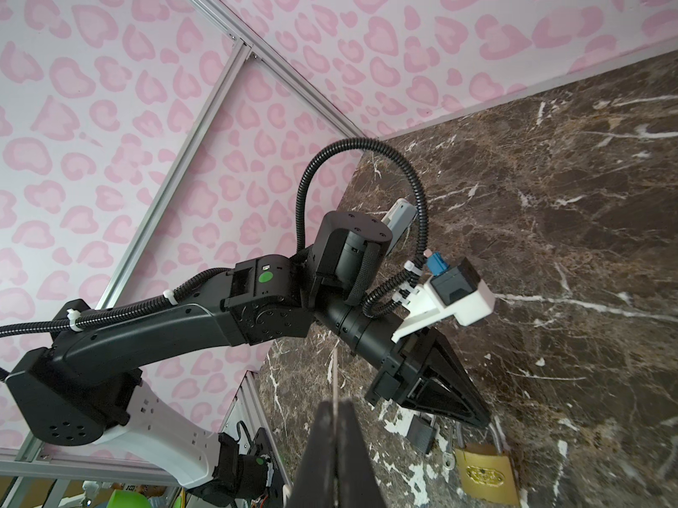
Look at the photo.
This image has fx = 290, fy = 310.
**Question:** Camera-to-point at x=588, y=342 range?
A. 13.8 cm
B. 26.7 cm
**Answer:** B

**Question:** The point at x=615, y=71 and the point at x=187, y=394: distance?
A. 102.8 cm
B. 221.5 cm
C. 47.7 cm
D. 477.3 cm
**Answer:** A

**Question:** How far away from the viewer does the point at x=187, y=394 sit?
A. 76.7 cm
B. 353.4 cm
C. 164.6 cm
**Answer:** A

